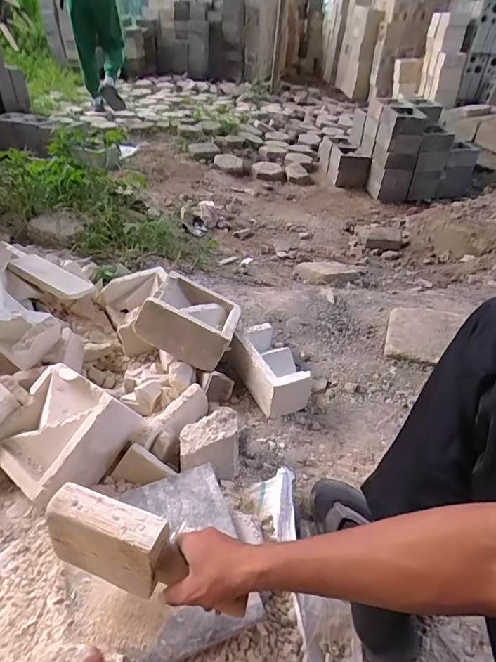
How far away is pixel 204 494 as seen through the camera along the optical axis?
2.239ft

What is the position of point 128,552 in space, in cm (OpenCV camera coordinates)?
(-13.6, 25.1, 47.7)

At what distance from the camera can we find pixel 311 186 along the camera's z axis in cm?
265.6

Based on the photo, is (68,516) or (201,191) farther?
(201,191)

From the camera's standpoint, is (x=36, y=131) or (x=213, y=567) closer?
(x=213, y=567)

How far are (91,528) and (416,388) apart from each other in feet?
2.49

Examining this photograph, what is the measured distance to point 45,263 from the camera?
1.12m

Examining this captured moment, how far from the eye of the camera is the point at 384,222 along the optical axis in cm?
240.1

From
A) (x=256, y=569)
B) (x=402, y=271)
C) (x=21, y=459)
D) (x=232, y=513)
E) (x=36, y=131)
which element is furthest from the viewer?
(x=36, y=131)

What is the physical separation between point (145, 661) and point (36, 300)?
0.87 meters

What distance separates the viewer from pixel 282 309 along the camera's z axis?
1.20m

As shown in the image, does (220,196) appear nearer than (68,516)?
No

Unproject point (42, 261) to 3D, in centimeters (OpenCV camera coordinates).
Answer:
(-55.3, -18.8, 112.8)

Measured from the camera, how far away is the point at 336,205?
8.302ft

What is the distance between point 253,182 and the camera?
259.3cm

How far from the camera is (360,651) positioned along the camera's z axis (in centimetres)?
56.8

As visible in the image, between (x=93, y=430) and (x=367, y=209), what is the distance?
2.32 m

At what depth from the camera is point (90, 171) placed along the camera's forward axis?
1707 mm

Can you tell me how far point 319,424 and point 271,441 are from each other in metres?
0.12

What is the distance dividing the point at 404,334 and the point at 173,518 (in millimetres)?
723

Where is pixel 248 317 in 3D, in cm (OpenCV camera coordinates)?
(0.1, -3.6, 116.8)

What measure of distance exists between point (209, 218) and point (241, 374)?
1322 mm

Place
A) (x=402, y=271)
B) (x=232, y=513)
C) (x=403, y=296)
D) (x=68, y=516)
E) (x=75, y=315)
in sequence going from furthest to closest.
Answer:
(x=402, y=271), (x=403, y=296), (x=75, y=315), (x=232, y=513), (x=68, y=516)
